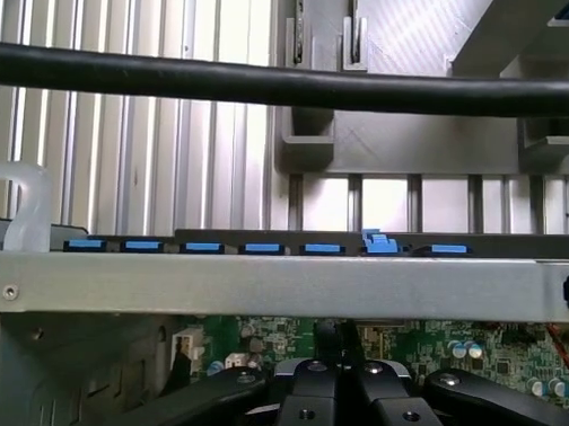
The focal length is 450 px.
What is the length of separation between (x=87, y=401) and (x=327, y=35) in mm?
255

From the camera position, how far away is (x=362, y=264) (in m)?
0.120

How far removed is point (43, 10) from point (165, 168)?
15.1 cm

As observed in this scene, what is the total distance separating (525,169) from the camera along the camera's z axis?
11.12 inches

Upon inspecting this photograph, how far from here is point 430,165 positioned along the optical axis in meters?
0.289

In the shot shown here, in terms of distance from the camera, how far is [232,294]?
12.3cm

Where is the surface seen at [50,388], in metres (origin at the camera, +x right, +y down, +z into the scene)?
(-0.083, 0.062, 0.158)

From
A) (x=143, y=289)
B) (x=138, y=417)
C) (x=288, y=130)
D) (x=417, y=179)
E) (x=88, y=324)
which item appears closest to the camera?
(x=138, y=417)

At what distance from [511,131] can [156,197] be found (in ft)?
0.792

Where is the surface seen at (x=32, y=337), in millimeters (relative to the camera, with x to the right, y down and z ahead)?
(-83, 41, 147)

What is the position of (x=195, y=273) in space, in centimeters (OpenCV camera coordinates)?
(-2.5, 1.7, 12.4)

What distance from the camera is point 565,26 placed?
0.249 m

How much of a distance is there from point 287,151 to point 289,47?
66mm

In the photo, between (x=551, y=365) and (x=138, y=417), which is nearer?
(x=138, y=417)

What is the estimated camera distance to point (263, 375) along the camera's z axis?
11.0 cm

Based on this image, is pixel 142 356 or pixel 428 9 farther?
pixel 428 9

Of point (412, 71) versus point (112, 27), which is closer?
point (412, 71)

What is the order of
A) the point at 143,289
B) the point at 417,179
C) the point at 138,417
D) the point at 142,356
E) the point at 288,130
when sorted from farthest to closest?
the point at 417,179, the point at 288,130, the point at 142,356, the point at 143,289, the point at 138,417

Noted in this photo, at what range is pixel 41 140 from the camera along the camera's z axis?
1.051 ft

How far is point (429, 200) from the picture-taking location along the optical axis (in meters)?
0.290

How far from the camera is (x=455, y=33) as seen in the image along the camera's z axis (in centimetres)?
29.4

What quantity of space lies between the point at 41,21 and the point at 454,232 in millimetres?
328

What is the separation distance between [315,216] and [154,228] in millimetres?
110
